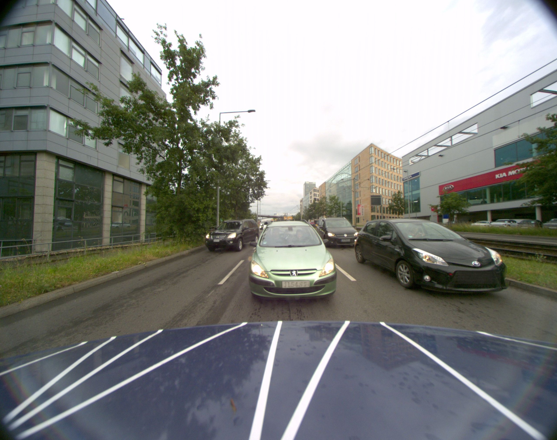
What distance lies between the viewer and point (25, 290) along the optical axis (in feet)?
14.0

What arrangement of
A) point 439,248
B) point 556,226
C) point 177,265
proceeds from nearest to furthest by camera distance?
point 439,248, point 177,265, point 556,226

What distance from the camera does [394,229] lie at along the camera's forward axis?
16.6 ft

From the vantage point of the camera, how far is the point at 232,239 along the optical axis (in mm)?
9910

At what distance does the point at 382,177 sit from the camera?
72.7 metres

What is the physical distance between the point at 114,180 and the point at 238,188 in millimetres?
13428

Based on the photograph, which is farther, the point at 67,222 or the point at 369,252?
the point at 67,222

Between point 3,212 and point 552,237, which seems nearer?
point 3,212

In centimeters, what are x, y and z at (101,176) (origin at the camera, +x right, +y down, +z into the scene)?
(-1750, -426, 1999)

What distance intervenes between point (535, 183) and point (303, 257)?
2744cm

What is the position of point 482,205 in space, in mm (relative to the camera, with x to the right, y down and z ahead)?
(34634, -2513, 33370)

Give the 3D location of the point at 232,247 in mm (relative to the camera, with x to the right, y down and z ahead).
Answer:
(-2210, 1362, 9787)

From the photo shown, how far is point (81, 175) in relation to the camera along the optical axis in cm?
1817

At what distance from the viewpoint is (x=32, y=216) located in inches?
613

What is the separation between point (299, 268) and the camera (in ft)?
11.9

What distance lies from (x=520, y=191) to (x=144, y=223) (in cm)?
4048

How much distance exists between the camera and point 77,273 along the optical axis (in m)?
5.84

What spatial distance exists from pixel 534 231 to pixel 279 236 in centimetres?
2811

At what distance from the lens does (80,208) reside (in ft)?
59.3

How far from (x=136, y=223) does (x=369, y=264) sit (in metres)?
27.4

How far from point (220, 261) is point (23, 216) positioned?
1915 centimetres

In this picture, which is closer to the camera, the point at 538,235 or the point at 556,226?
the point at 538,235

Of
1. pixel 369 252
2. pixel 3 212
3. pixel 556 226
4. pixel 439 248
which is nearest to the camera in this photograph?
pixel 439 248
